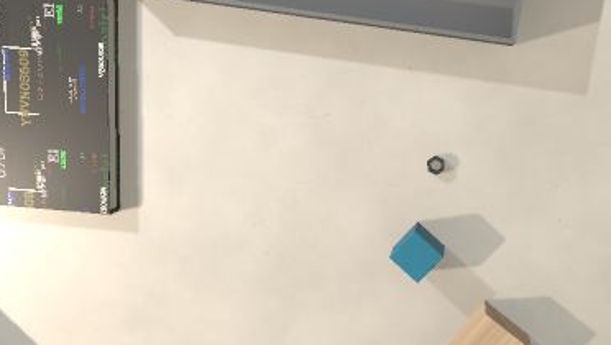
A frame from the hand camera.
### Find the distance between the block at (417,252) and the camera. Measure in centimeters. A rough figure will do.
About 34 cm

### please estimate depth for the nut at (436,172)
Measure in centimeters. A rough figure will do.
About 35 cm

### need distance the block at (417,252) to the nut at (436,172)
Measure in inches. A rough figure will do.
About 2 in

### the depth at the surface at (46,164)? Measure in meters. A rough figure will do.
About 0.40 m

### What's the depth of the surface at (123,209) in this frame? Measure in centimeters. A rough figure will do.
About 40 cm

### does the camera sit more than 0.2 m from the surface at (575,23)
Yes

